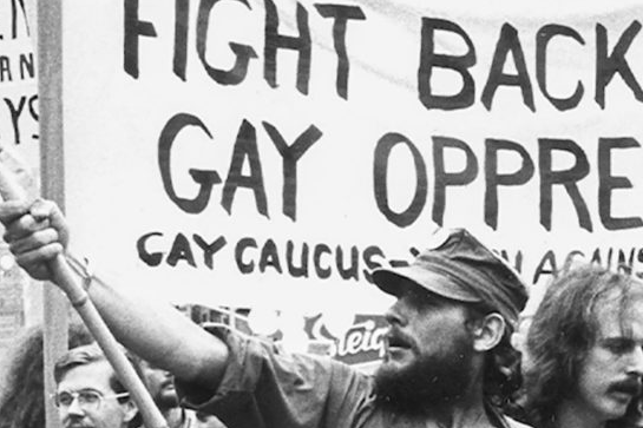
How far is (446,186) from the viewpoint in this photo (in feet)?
21.6

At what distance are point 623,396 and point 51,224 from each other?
1.88 m

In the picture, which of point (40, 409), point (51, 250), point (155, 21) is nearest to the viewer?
point (51, 250)

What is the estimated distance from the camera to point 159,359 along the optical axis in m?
4.35

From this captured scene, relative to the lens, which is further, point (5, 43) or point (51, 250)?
point (5, 43)

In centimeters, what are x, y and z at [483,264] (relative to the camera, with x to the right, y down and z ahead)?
(36, 11, 487)

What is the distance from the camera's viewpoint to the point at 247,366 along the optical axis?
14.6 ft

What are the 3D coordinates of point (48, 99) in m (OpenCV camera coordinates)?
(-0.76, -0.32, 6.15)

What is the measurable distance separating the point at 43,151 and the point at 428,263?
166cm

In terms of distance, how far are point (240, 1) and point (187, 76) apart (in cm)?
33

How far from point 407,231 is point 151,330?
2296 millimetres

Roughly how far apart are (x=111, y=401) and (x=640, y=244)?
66.7 inches

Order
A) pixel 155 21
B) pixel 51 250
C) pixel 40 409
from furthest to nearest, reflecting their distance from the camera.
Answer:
pixel 40 409, pixel 155 21, pixel 51 250

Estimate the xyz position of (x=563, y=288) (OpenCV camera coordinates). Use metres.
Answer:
(0.63, 0.19, 5.71)

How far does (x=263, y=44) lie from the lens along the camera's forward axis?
6507 millimetres

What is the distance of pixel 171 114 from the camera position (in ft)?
20.6

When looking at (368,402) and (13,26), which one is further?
(13,26)

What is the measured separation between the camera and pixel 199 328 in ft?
14.7

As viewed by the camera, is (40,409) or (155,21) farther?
(40,409)

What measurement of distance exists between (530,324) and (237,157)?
1048mm

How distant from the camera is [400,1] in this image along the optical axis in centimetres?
671

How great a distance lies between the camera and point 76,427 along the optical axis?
246 inches

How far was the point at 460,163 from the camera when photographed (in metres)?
6.64
